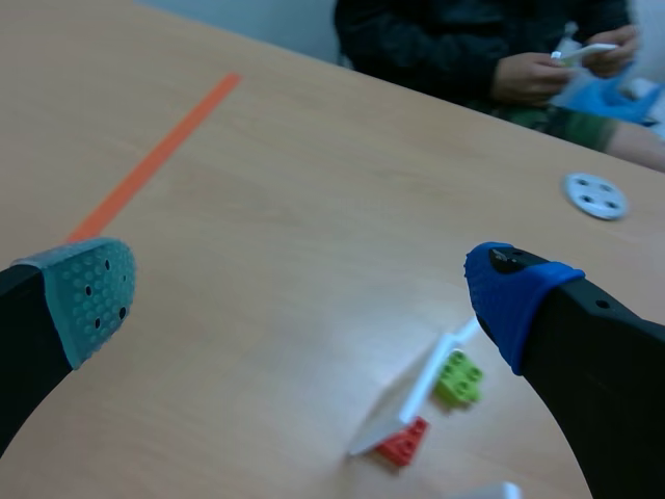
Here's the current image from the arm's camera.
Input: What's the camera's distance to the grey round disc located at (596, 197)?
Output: 19.0 inches
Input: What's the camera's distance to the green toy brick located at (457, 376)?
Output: 12.1 inches
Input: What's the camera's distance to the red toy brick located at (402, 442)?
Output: 10.7 inches
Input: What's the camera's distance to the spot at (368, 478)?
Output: 10.9 inches
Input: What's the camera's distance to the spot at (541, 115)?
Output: 27.7 inches
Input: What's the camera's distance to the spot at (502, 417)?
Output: 12.4 inches
